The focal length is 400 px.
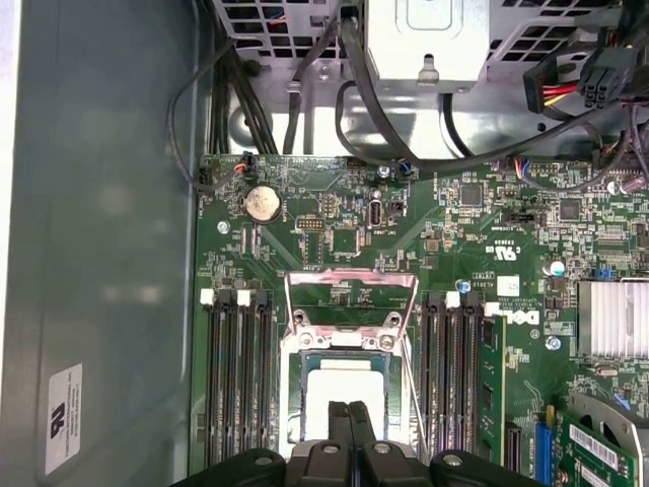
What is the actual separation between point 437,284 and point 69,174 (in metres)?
0.188

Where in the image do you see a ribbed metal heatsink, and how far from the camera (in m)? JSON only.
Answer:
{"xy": [614, 321], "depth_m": 0.221}

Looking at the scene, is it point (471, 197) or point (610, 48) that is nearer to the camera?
point (610, 48)

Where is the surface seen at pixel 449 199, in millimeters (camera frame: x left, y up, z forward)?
(-74, 29, 237)

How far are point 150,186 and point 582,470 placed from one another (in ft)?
0.807

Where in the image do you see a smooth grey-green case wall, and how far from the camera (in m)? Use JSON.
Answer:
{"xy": [102, 255], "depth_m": 0.148}

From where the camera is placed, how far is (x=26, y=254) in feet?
0.360

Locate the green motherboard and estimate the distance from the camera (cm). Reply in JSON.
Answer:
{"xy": [335, 245], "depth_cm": 23.7}

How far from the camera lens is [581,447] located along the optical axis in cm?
19.2

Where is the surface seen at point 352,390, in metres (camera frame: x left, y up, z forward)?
(-0.015, -0.079, 0.224)

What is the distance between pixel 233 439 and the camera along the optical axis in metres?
0.232

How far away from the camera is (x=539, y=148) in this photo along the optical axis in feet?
0.812

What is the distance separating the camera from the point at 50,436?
0.121 m

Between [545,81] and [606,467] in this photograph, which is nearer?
[606,467]

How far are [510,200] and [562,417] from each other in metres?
0.121

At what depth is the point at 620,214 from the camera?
0.766 ft

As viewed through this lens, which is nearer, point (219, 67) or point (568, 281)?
point (568, 281)

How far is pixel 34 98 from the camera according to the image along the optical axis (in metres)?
0.111

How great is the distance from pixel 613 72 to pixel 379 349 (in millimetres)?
166

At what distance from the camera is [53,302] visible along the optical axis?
0.121 meters
